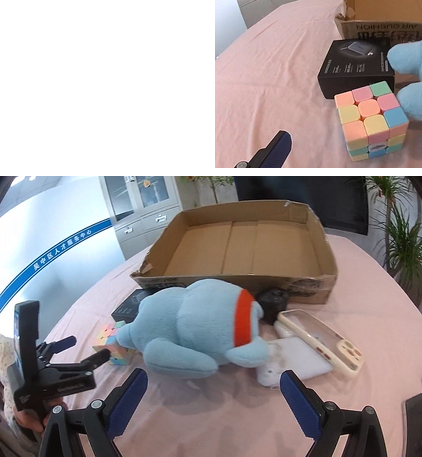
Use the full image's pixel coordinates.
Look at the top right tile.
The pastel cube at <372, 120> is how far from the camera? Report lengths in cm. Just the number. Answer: 11.4
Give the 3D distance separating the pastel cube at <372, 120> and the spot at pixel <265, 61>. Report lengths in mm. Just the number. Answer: 329
